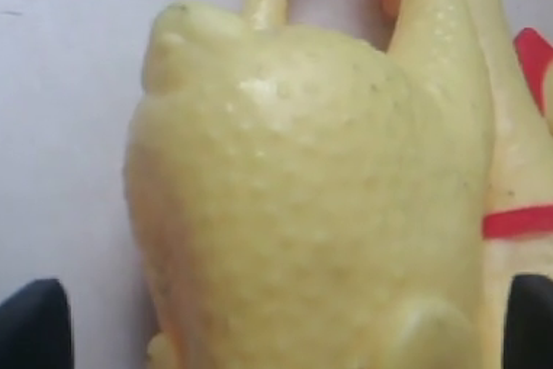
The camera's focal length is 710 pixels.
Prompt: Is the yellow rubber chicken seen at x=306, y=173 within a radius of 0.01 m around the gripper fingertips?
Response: no

